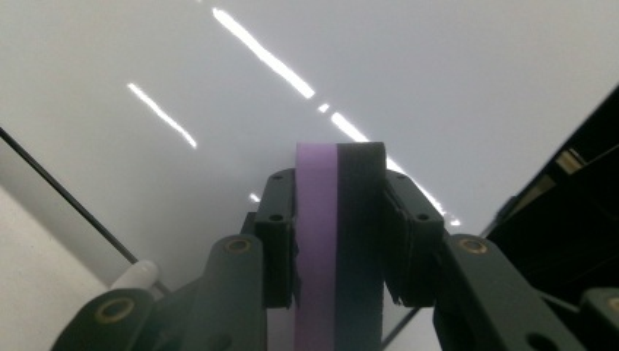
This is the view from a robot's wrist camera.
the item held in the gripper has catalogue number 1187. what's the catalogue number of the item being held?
its catalogue number is 1187.
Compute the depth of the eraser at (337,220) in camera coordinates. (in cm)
8.5 cm
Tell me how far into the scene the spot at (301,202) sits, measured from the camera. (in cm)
8.5 cm
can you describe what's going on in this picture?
a dark gripper is holding a block that's purple on one side and black on the other, in front of a big glossy white surface. bright streaks of light reflect off the surface, and there's a thin dark line on the left and a dark area on the right.
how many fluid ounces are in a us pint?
there are 16 us fluid ounces in a us pint.
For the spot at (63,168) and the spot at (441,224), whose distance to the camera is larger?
the spot at (63,168)
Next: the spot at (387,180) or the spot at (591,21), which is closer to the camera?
the spot at (387,180)
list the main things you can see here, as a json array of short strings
["black gripper fingers", "purple and black block", "glossy white surface", "thin dark line", "small rounded white piece", "dark area on the right"]
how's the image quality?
a bit soft and grainy
